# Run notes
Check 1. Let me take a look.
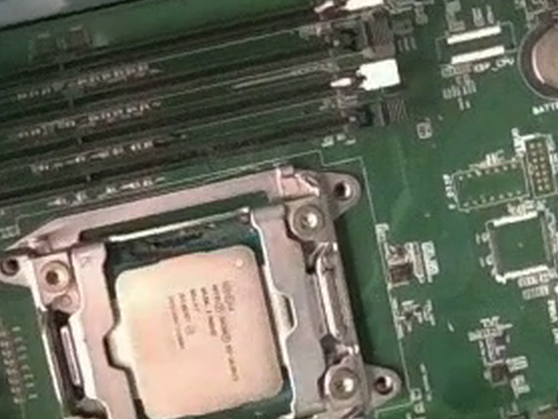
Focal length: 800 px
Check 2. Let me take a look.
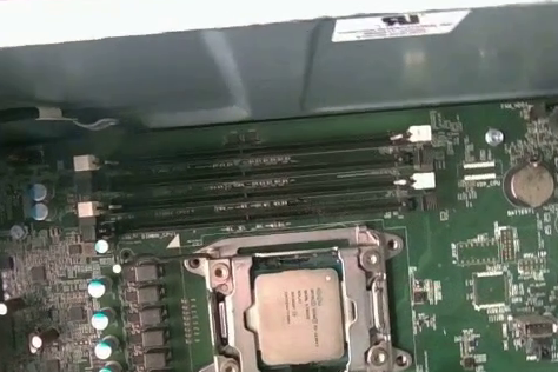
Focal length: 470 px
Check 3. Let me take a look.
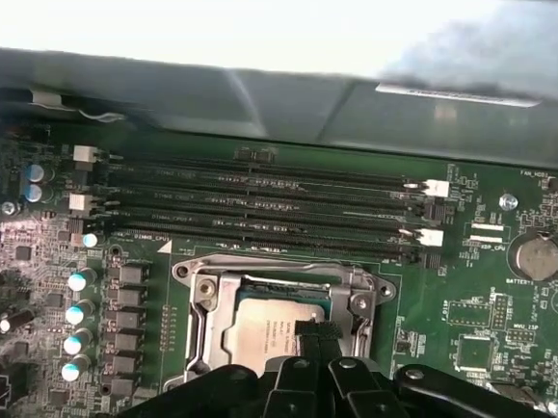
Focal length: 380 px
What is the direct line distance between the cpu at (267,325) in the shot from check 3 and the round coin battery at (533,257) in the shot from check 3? 125 millimeters.
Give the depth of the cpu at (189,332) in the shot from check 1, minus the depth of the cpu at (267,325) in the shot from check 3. 44 millimeters.
